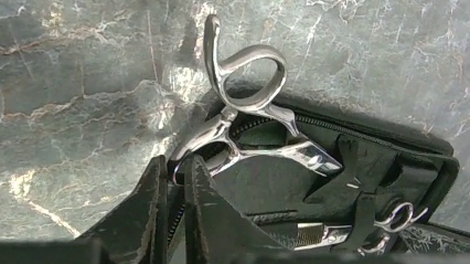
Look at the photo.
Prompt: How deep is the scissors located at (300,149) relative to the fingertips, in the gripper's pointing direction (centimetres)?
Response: 2.7 cm

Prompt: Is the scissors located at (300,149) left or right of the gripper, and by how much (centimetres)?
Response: right by 5.3 cm

